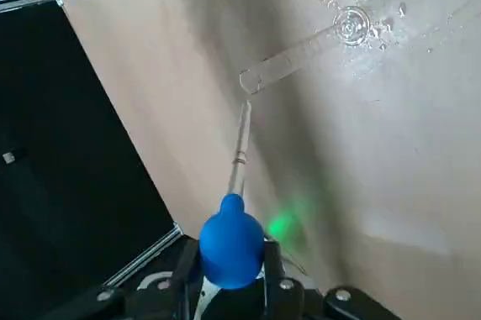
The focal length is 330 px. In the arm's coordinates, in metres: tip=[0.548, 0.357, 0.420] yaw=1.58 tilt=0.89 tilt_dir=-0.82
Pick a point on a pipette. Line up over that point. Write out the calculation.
Pipette: pixel (235, 220)
Where the gripper would land: (476, 26)
Error right in the image ≈ -0.001 m
Error up in the image ≈ 0.022 m (as if seen from straight overhead; perspective puts the point's pixel below the landing spot)
Image right, in the arm's axes = (cos(yaw), sin(yaw)) = (cos(1.58), sin(1.58)) = (-0.009, 1.000)
Image up, in the arm's axes = (-sin(yaw), cos(yaw)) = (-1.000, -0.009)
Move = error right × image right + error up × image up = -0.001 × (-0.009, 1.000) + 0.022 × (-1.000, -0.009) = (-0.022, -0.001) m
Target = tip + move = (0.548, 0.357) + (-0.022, -0.001) = (0.526, 0.356) m
Distance to move = √((-0.022)² + (-0.001)²) = 0.022 m
Lined up before the move (within 0.02 m)? 0.022 ≥ 0.02, so no
